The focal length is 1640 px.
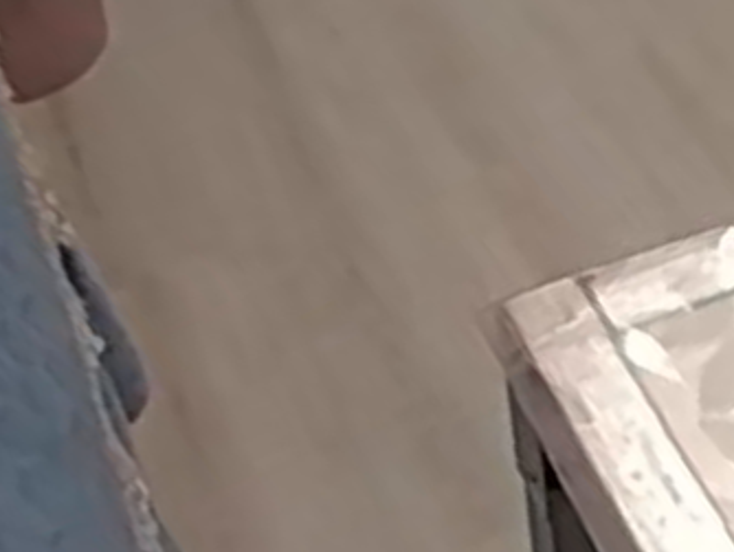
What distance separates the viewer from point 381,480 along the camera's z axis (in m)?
1.269

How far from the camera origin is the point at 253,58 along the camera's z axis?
1630 millimetres

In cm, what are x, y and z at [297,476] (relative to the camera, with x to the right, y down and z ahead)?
(-5.3, 15.7, 130.5)

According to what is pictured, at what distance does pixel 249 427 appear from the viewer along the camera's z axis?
4.351 feet

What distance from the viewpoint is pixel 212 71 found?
1650 mm

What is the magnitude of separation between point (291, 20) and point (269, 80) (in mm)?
83

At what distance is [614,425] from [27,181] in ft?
1.686

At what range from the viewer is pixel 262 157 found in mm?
1715

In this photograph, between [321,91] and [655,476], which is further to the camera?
[321,91]

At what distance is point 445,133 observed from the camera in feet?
5.365

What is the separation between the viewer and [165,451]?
1.338 m

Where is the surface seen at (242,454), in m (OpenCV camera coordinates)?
(-0.098, 0.141, 1.321)

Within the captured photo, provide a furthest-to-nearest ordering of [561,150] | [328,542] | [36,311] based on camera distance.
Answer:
[561,150] > [328,542] > [36,311]

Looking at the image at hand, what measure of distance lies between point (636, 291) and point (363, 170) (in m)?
1.128

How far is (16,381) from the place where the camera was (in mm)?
834

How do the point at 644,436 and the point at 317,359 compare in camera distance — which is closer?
the point at 644,436

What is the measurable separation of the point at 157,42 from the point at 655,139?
511mm

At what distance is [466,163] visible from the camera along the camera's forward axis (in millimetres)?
1649

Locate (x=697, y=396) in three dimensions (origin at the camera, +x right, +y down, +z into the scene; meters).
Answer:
(0.106, 0.039, 0.523)

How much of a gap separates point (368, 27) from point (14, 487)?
34.74 inches

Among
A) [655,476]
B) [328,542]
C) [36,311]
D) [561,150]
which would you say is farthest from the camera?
[561,150]

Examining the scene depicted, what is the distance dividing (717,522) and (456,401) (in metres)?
0.870

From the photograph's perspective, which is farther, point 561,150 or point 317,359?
point 561,150
